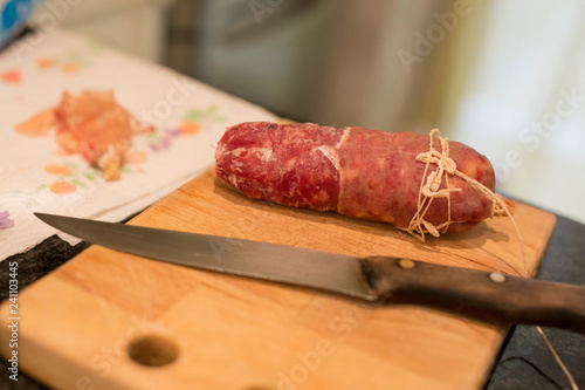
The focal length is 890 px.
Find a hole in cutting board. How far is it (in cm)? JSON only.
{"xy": [153, 350], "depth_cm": 39.0}
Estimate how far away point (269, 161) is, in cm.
45.5
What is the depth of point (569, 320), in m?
0.397
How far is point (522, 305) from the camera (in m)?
0.401
